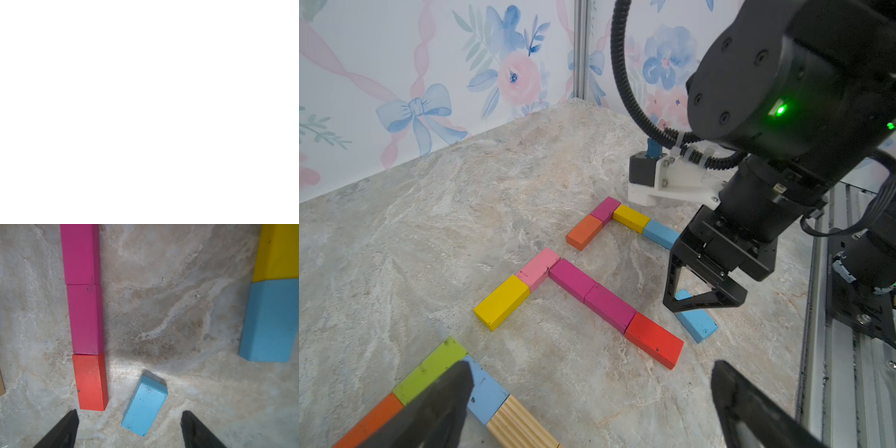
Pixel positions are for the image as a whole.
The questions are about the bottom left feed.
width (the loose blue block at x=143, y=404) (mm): 31
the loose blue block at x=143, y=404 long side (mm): 63
